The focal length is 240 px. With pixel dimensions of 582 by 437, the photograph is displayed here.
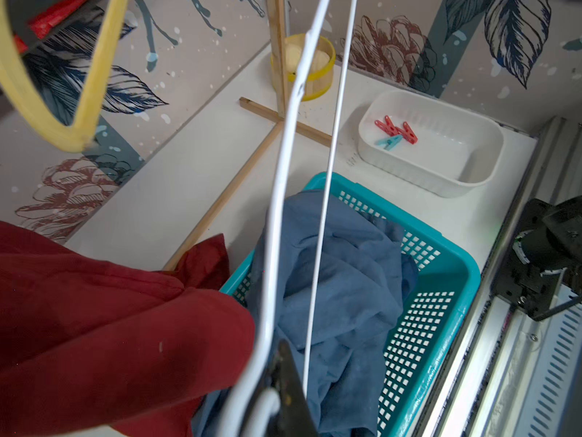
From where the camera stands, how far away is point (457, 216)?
1.650 ft

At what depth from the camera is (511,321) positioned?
426mm

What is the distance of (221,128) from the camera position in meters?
0.61

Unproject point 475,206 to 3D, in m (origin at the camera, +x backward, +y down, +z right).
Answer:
(-0.511, -0.023, 0.350)

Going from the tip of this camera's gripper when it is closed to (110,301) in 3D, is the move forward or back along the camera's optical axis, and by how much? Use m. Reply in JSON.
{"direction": "forward", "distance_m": 0.048}

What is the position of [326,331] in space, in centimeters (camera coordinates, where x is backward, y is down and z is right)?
(-28.4, 11.8, 3.8)

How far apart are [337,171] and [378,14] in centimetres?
39.2

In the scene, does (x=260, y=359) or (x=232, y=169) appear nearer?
(x=260, y=359)

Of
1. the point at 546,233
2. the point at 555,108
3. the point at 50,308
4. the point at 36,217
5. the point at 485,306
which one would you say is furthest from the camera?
the point at 555,108

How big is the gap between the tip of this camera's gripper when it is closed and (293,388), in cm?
2.7

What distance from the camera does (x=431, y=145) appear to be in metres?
0.56

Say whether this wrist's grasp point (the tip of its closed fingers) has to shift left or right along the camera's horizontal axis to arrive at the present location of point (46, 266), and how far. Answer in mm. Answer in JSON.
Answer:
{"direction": "left", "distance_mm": 128}

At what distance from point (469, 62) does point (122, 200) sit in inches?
33.36

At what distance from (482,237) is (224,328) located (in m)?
0.50

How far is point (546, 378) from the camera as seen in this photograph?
393 millimetres

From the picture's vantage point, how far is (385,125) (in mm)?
577

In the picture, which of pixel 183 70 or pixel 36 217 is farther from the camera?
pixel 183 70

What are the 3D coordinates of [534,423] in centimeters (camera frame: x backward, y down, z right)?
(-37.2, 25.9, 32.5)

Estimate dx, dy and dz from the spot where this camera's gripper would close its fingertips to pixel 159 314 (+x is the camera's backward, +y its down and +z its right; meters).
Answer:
(-0.047, 0.006, -0.071)

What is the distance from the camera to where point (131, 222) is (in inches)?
20.25

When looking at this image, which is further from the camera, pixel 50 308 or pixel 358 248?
pixel 358 248

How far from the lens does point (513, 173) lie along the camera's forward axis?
53.5 centimetres

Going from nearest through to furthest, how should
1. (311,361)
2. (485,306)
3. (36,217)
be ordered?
(311,361) → (485,306) → (36,217)

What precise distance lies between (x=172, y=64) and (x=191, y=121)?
0.426 feet

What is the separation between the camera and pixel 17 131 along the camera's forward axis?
389 millimetres

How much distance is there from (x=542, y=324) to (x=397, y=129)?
1.305ft

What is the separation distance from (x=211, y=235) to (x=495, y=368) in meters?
0.51
